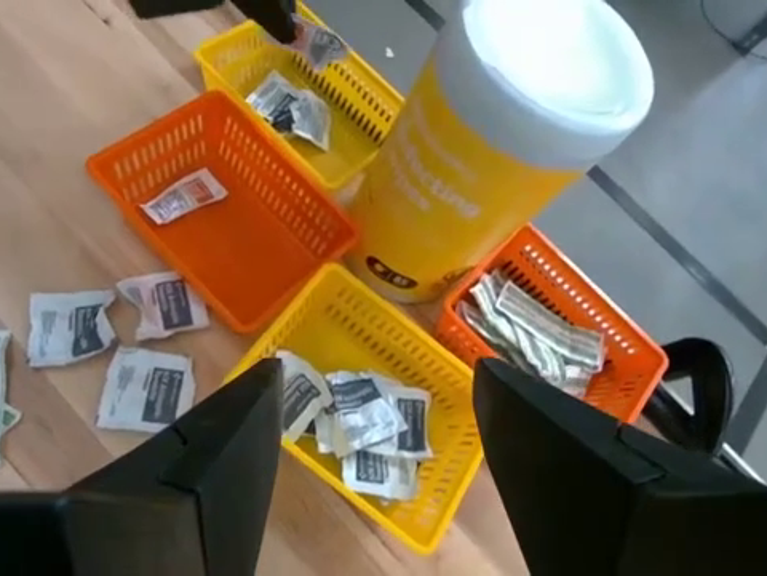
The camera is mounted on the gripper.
Going 53 centimetres along the direction the fingers point: short of the orange basket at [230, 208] still? Answer: Nope.
Distance between end-effector fingertips and the white lid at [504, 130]? No need to be exact. Answer: 17 centimetres in a straight line.
Looking at the image, how far left or right of the fingertips is the orange basket? No need to be exact. Answer: 9 centimetres left to line up with the orange basket.
